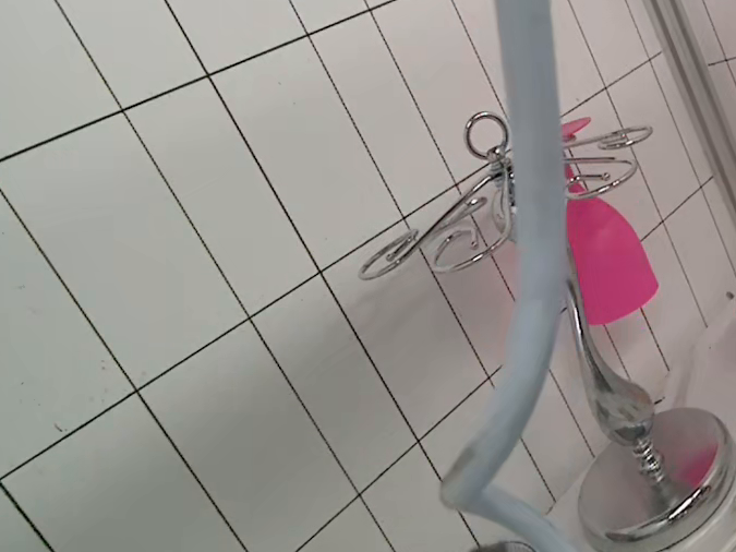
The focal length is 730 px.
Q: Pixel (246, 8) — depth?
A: 622 millimeters
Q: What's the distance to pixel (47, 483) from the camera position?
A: 584 millimeters
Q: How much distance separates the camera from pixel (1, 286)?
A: 574 millimeters
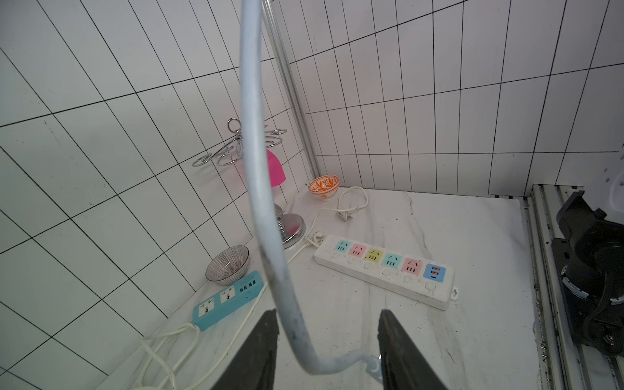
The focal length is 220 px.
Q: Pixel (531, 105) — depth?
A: 495 millimeters
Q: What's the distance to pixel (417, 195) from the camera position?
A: 663 millimeters
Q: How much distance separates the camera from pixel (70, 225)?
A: 408 millimeters
